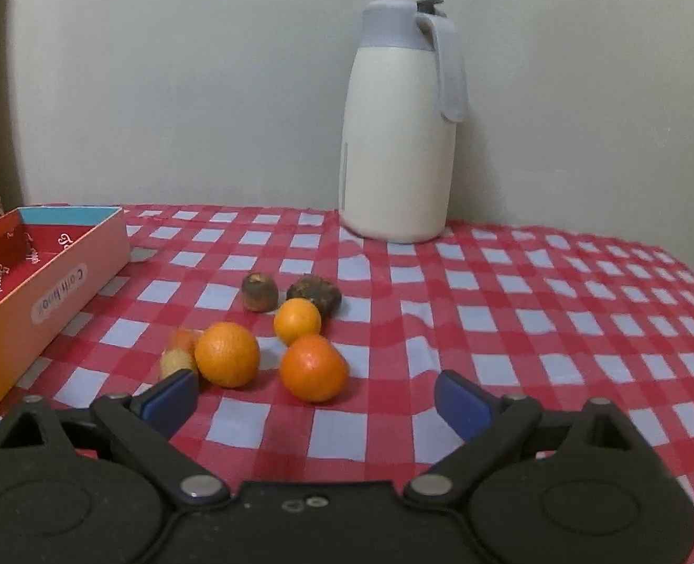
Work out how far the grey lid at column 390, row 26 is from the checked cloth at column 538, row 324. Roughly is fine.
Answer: 31 centimetres
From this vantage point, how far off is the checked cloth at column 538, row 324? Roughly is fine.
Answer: 30 centimetres
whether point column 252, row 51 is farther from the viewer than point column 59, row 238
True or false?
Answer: True
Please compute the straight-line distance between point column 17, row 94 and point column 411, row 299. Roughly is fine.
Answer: 76 centimetres
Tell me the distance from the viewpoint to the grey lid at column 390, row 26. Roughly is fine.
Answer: 33 centimetres
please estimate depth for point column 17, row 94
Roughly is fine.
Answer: 46 centimetres
